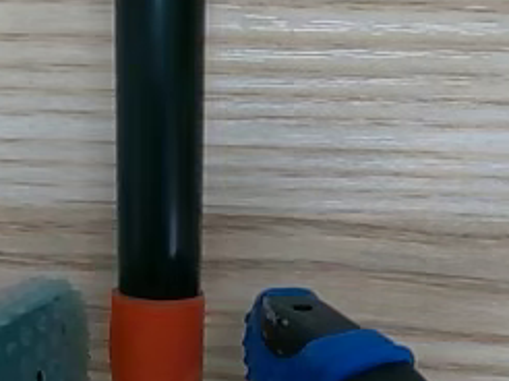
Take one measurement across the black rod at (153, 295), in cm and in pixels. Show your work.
True span: about 1.1 cm
Edges: (115, 295), (201, 296)
Span in pixels = sqrt((201 - 115)^2 + (296 - 295)^2) = 86 px
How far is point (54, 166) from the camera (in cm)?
13.1
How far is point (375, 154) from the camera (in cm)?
12.9
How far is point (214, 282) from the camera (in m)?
0.137
